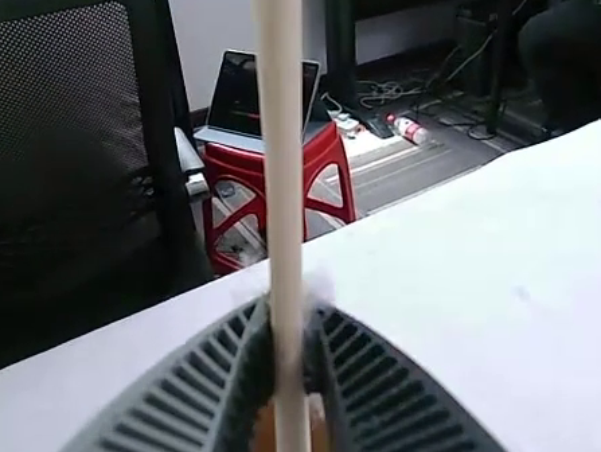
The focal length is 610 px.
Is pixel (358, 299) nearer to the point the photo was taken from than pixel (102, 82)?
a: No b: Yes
b
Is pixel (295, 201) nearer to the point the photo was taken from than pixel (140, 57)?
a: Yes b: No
a
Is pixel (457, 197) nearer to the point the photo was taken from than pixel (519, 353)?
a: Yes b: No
b
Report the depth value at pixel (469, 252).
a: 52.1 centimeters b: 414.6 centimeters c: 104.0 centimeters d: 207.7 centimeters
a
